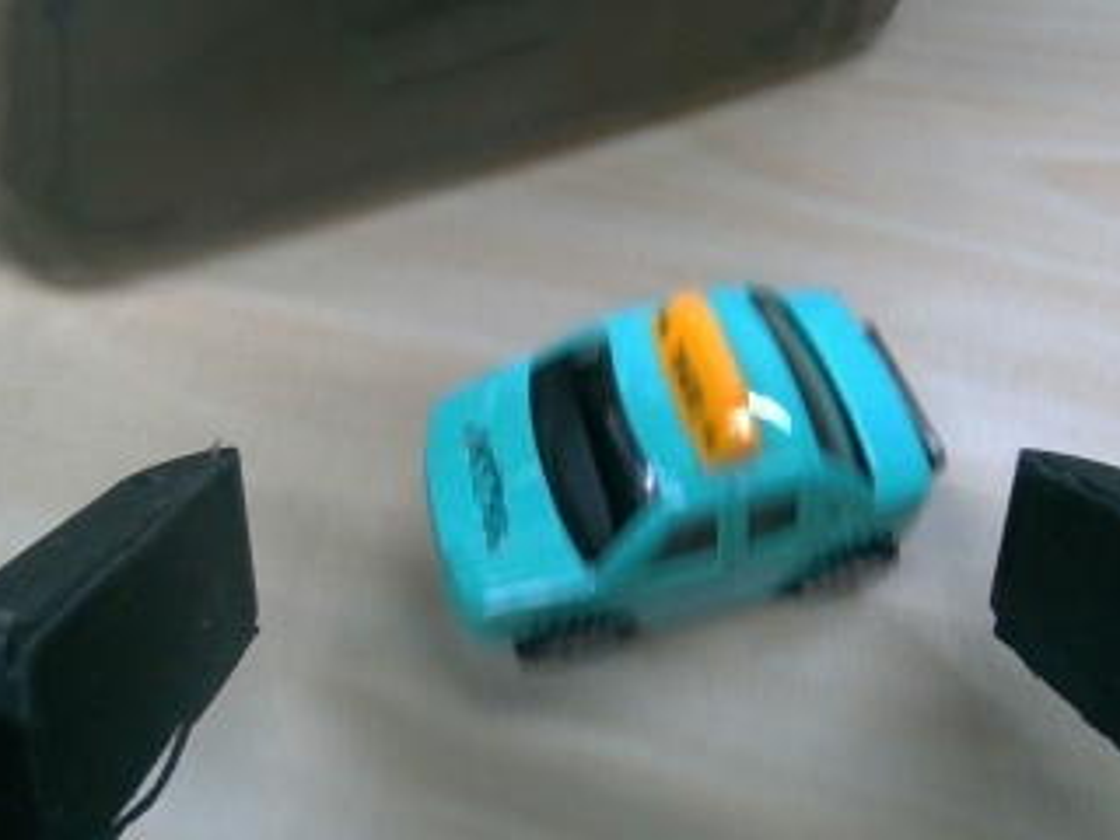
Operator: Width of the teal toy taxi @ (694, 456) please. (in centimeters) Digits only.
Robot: 4
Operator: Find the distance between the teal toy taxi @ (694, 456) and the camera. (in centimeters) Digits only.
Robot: 8
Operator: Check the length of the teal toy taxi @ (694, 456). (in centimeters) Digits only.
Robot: 6
